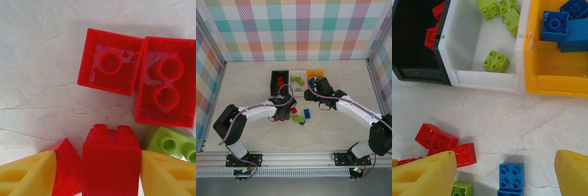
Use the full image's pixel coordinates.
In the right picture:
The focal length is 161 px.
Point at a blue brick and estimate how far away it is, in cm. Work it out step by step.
Location: (511, 173)
Opposite edges: (499, 177), (524, 177)
Size in the image = 524 - 499 = 25 px
True size: about 3.3 cm
Depth = focal length * true size / size in the image = 161 * 3.3 / 25 = 21.3 cm
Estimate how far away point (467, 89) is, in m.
0.284
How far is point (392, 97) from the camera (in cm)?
33.6
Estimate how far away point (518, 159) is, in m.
0.233
